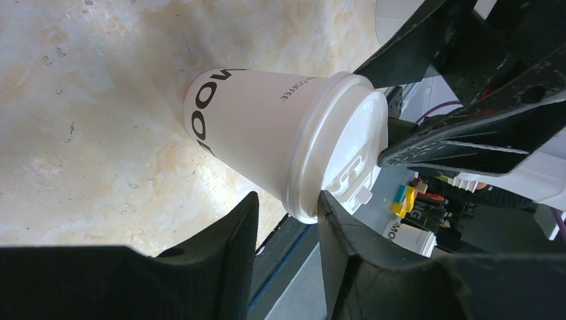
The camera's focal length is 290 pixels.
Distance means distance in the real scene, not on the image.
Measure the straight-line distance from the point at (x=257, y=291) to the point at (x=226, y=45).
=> 29.9 centimeters
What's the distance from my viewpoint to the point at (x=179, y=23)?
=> 18.0 centimeters
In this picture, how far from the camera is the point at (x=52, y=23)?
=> 13.4 centimeters
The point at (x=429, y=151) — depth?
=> 16.9 centimeters
